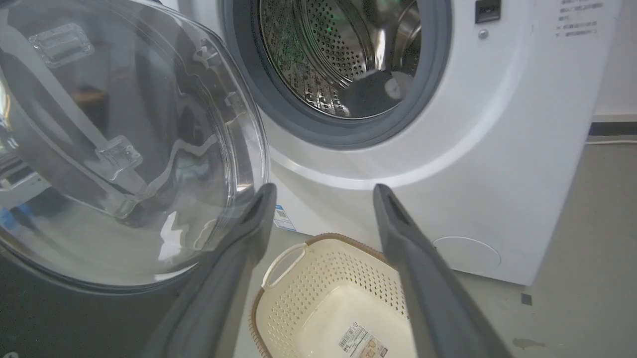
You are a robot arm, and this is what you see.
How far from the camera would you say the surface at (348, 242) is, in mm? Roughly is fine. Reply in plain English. Roughly 483 mm from the viewpoint.
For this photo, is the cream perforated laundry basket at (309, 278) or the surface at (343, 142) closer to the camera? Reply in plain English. Pretty sure it's the surface at (343, 142).
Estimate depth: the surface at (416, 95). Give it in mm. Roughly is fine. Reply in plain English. Looks like 313 mm.
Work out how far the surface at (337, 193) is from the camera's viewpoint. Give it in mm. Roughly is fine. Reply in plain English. 498 mm, roughly.
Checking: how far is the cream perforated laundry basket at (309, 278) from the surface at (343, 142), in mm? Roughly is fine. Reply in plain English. 304 mm or so.
